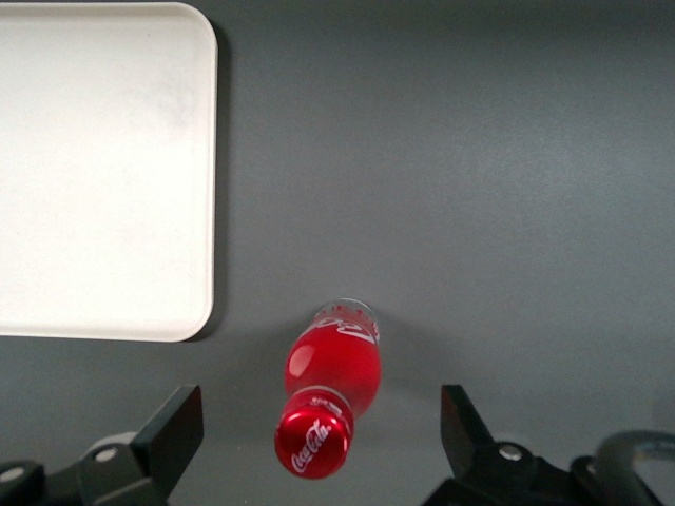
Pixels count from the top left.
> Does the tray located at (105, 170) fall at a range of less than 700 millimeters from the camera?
yes
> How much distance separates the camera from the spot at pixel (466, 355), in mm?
322 millimeters
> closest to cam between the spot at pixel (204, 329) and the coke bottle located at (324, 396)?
the coke bottle located at (324, 396)
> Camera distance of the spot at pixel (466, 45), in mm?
314 millimeters
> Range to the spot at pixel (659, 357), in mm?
315 millimeters
